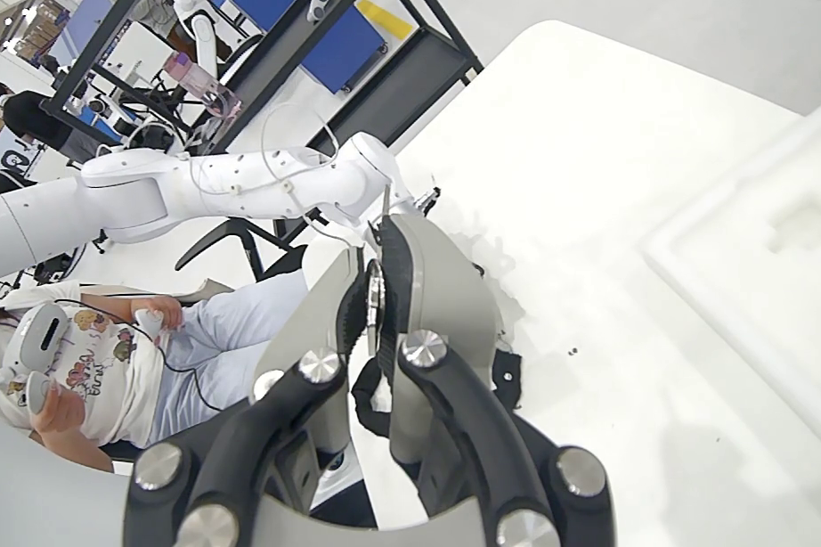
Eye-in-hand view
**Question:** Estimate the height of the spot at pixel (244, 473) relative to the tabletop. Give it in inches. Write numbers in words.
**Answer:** sixteen inches

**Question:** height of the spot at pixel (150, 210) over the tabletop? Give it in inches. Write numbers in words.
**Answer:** twelve inches

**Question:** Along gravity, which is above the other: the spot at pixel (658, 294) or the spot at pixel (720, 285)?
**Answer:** the spot at pixel (720, 285)

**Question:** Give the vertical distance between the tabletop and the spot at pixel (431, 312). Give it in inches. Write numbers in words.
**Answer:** fourteen inches

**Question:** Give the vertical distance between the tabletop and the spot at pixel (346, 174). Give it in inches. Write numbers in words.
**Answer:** eight inches

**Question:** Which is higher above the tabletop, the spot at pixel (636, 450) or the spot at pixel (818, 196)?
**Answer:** the spot at pixel (818, 196)

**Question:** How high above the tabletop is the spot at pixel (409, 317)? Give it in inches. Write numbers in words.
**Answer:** fourteen inches

